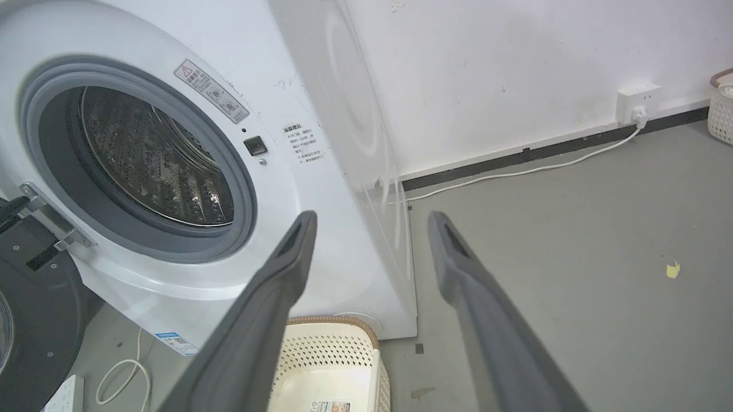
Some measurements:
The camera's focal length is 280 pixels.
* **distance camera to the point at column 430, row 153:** 867 mm
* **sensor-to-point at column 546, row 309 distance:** 530 mm
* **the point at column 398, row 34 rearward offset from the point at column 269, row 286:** 615 mm
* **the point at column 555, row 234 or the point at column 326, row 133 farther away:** the point at column 555, row 234
